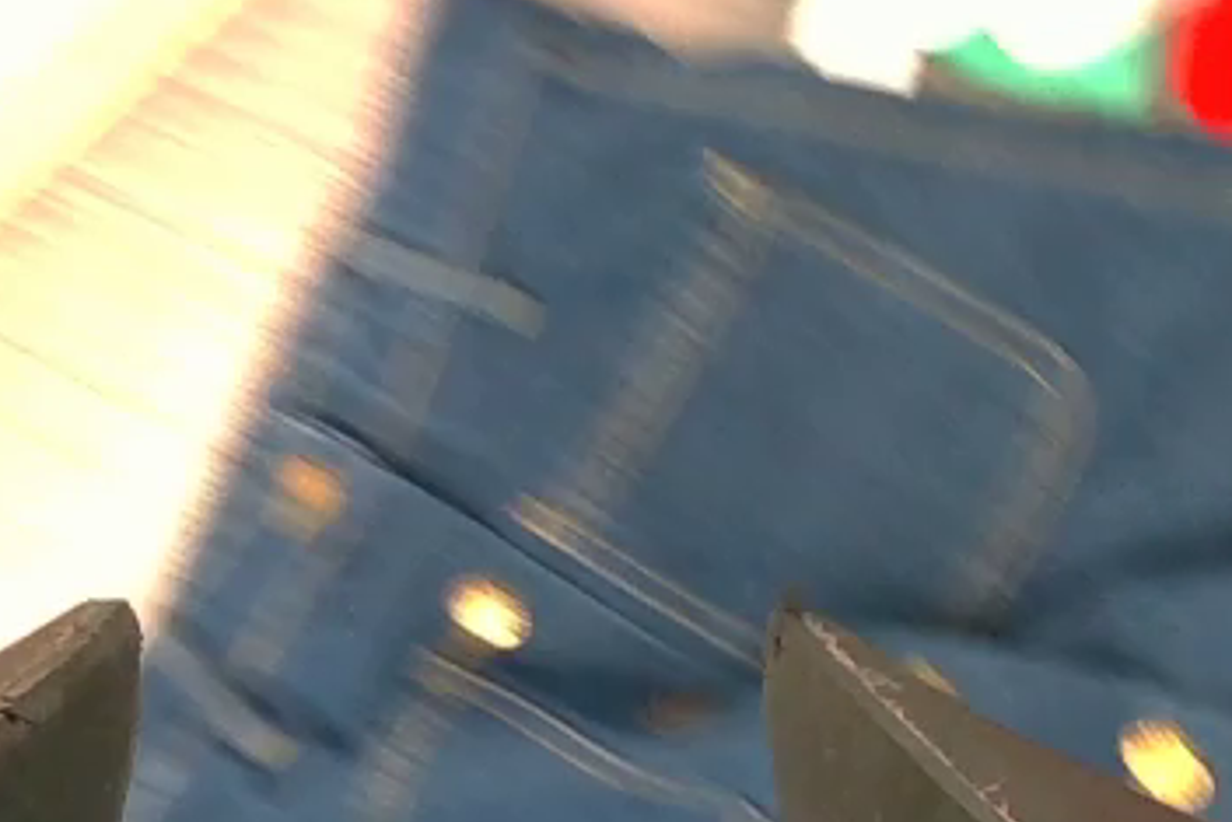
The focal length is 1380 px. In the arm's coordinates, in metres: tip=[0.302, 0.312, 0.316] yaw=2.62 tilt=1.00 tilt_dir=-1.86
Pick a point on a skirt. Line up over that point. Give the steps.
Skirt: at (743, 543)
Going straight down, the gripper lands at: (769, 601)
Gap right in the image: about -0.007 m
Gap up in the image: about 0.018 m
Image right, in the arm's axes = (cos(yaw), sin(yaw)) = (cos(2.62), sin(2.62)) = (-0.867, 0.498)
Image up, in the arm's axes = (-sin(yaw), cos(yaw)) = (-0.498, -0.867)
Move = gap right * image right + gap up * image up = -0.007 * (-0.867, 0.498) + 0.018 * (-0.498, -0.867) = (-0.003, -0.019) m
New position = tip + move = (0.302, 0.312) + (-0.003, -0.019) = (0.299, 0.293) m
Length of the move = sqrt((-0.003)^2 + (-0.019)^2) = 0.019 m
Lined up before moving (within 0.02 m)? 0.019 < 0.02, so yes
